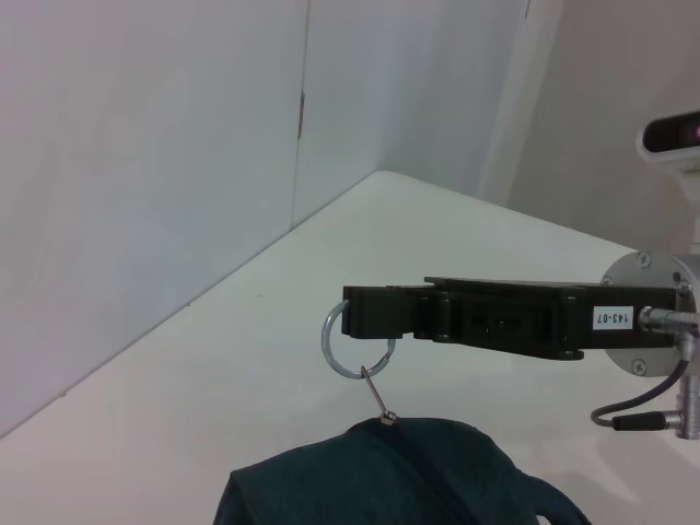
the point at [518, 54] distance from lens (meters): 1.180
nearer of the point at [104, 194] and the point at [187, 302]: point at [104, 194]
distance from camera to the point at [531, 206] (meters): 1.546
